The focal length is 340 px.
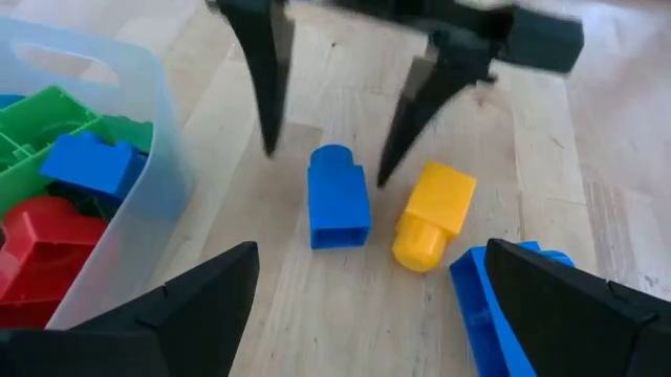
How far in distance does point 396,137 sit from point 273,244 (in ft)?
0.309

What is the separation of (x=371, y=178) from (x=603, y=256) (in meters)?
0.154

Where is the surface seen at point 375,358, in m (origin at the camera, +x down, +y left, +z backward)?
(0.087, -0.020, -0.175)

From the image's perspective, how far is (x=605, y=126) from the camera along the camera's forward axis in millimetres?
266

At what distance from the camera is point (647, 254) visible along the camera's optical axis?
0.214 meters

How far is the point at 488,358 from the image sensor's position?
17.1 cm

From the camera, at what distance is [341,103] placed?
257mm

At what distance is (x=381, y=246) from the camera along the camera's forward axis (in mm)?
205

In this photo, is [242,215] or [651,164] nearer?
[242,215]

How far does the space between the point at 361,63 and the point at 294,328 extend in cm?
21.0

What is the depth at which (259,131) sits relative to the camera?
239mm

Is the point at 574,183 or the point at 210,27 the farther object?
the point at 210,27

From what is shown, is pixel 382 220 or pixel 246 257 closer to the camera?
pixel 246 257

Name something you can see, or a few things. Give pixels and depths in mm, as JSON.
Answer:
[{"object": "small blue block", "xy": [339, 197], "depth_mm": 189}, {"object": "yellow block", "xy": [432, 213], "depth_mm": 188}]

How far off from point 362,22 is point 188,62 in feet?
0.508

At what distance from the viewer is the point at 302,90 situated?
0.261m

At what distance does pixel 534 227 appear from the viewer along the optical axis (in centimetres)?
21.8

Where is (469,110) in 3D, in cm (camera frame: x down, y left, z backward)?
(-6.4, -10.2, -26.3)
